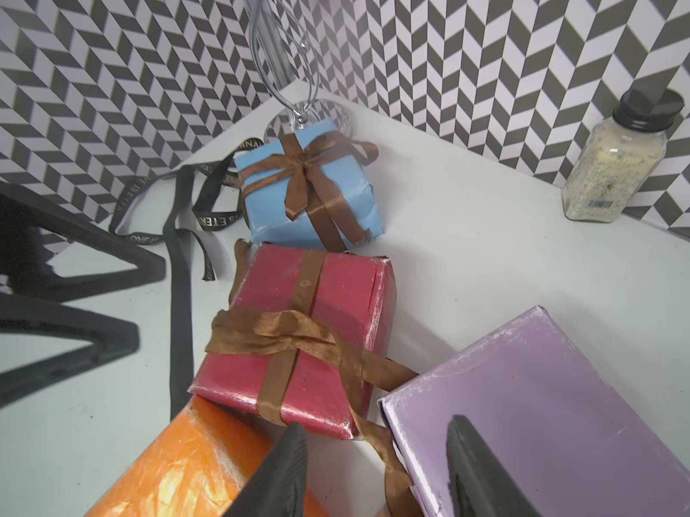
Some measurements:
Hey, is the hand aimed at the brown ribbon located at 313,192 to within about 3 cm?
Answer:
No
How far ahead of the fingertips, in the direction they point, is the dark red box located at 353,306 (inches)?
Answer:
5.3
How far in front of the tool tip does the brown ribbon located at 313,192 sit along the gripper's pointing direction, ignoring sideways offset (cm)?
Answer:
24.6
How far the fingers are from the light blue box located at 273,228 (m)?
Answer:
0.240
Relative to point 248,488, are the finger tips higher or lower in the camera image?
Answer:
Higher
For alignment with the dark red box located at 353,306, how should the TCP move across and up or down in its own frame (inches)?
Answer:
left: 0.2, down: 1.7
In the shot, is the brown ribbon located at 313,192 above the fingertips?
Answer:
Yes
